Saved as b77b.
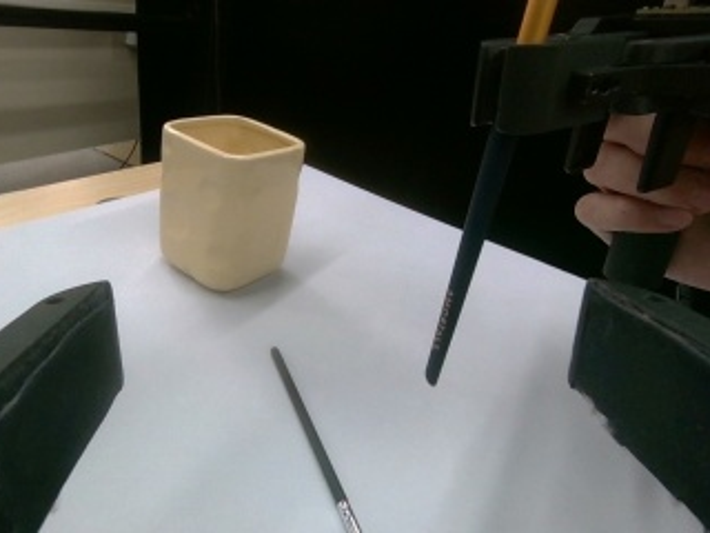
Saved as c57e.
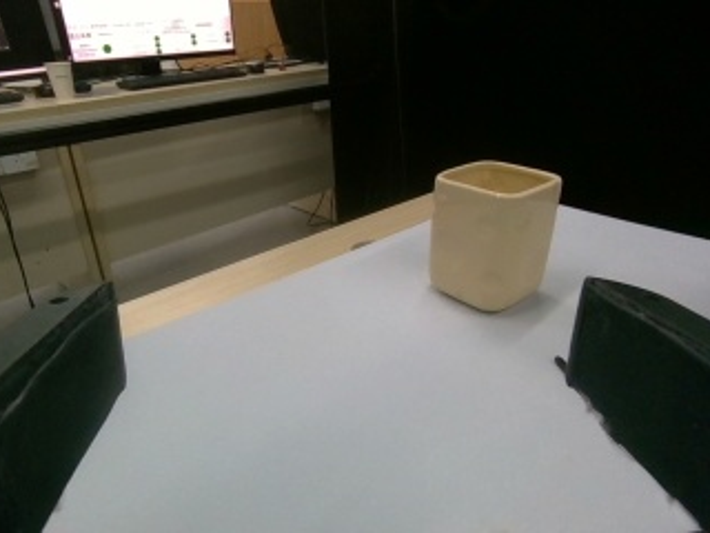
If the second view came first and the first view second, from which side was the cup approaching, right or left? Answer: Right
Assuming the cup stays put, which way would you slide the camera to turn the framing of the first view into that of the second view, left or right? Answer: Left
